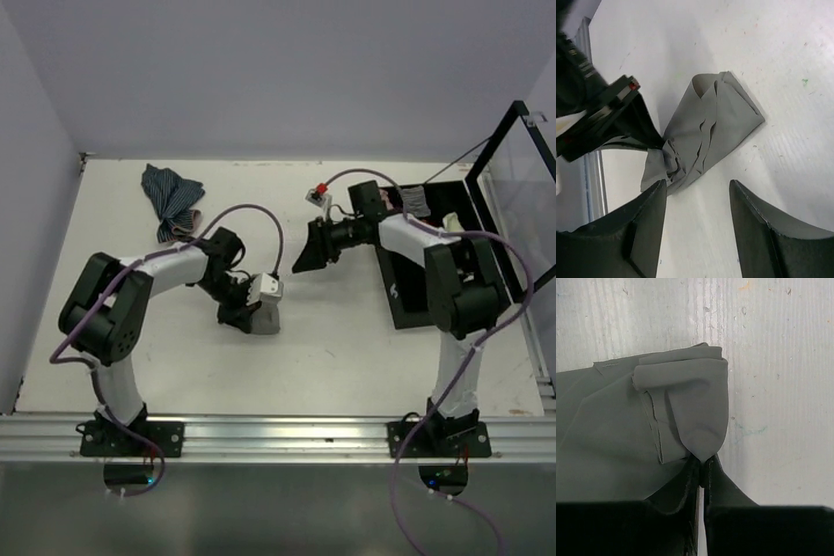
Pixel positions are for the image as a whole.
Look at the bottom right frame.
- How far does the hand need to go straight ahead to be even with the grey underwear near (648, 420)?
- 0.009 m forward.
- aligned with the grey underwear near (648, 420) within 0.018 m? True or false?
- False
